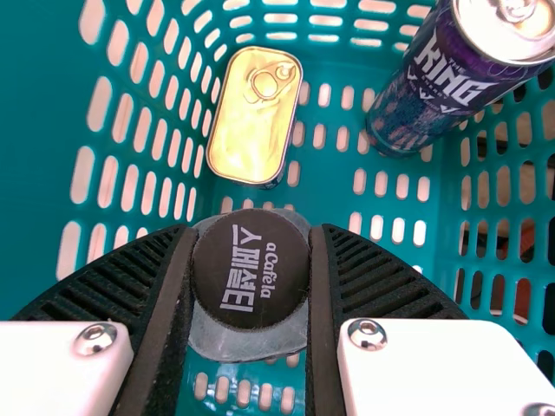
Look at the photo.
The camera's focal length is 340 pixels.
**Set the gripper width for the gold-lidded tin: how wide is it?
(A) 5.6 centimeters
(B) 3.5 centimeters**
A

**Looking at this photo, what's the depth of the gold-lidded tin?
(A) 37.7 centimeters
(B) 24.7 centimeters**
B

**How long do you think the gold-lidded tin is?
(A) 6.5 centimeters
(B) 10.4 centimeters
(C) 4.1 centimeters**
B

